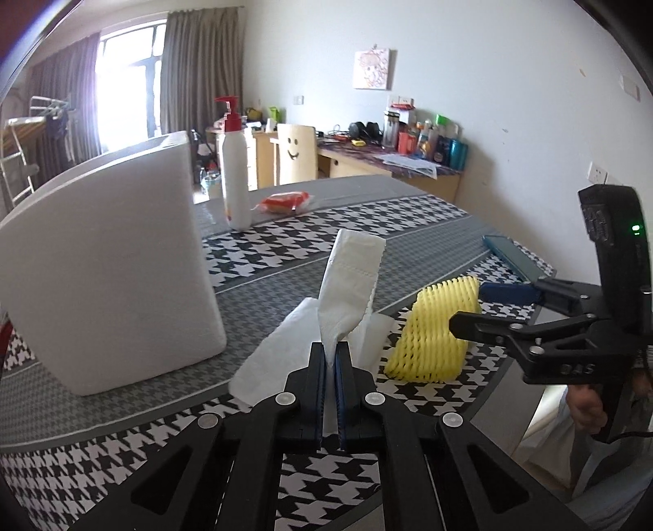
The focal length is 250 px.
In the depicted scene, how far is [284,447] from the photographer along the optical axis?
0.06 meters

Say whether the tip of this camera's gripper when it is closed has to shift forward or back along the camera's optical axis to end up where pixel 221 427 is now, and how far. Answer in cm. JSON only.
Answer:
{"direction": "back", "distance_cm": 7.1}

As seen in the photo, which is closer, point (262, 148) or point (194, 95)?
point (262, 148)

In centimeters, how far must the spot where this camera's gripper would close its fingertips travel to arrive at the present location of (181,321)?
10.1

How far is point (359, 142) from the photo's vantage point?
1.11 m

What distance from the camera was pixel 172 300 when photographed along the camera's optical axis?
0.14 metres

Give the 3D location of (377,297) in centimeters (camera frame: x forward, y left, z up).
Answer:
(25.8, -5.1, -1.3)

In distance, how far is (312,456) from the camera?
134 mm

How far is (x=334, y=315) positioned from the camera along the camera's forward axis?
11.1 centimetres

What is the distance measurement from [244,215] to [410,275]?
0.24 metres

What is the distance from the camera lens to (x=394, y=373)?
0.18 meters

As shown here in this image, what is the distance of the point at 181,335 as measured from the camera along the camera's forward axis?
154mm

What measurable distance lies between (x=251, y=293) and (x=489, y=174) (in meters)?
1.19

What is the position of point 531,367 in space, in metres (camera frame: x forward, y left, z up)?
(0.088, -0.099, -0.041)

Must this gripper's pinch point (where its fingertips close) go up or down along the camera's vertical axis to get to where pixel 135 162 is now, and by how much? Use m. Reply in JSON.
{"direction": "up", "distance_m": 0.092}

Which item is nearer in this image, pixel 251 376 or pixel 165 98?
pixel 251 376

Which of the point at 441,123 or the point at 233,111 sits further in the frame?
the point at 441,123

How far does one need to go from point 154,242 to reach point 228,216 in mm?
246

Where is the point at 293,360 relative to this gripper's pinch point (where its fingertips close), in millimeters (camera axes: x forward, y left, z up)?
(61, 27, -25)

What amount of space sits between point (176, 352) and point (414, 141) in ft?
4.28

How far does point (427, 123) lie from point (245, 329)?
1301mm

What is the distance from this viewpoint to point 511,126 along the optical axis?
72.2 centimetres

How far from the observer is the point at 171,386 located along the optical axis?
0.518ft

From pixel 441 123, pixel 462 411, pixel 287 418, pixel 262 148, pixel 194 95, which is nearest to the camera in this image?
pixel 287 418

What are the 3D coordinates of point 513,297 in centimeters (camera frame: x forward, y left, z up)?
(18.1, -16.5, -1.2)

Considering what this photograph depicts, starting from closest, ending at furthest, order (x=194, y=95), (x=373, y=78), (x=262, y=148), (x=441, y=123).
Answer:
(x=441, y=123)
(x=373, y=78)
(x=262, y=148)
(x=194, y=95)

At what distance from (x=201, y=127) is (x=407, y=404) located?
378.5cm
